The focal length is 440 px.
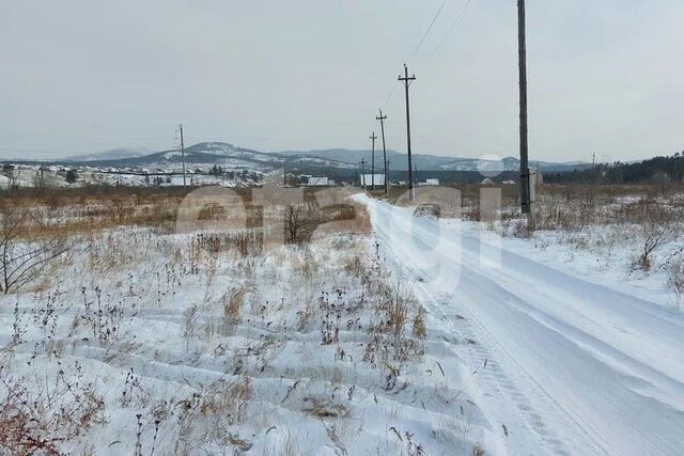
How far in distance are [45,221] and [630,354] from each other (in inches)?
824

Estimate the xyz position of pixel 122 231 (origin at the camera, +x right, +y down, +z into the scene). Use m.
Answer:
(-7.66, 0.11, 15.31)

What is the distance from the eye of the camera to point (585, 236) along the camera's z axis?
1041cm

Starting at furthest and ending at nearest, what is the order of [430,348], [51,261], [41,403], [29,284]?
1. [51,261]
2. [29,284]
3. [430,348]
4. [41,403]

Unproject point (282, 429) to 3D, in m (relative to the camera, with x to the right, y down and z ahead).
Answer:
(-0.40, 1.36, 2.95)

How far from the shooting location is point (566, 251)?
897 centimetres

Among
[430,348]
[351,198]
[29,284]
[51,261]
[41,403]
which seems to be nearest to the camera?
[41,403]

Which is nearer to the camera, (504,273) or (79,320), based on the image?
(79,320)

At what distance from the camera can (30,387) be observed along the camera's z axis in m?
3.56

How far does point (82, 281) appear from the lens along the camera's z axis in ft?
24.7

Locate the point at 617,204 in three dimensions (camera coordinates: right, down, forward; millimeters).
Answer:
(11983, -1024, 19109)

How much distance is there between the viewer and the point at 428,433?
287cm

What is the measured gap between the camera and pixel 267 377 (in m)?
3.81

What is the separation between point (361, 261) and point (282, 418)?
224 inches

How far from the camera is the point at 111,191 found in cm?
4872

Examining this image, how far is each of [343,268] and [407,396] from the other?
190 inches

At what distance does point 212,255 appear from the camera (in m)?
9.69

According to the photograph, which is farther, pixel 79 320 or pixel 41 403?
pixel 79 320

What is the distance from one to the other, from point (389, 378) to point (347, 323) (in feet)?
4.83

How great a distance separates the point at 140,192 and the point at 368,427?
5080 cm

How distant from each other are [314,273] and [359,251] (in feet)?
7.52

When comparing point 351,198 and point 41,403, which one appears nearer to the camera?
point 41,403

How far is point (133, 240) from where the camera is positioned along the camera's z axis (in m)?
12.4
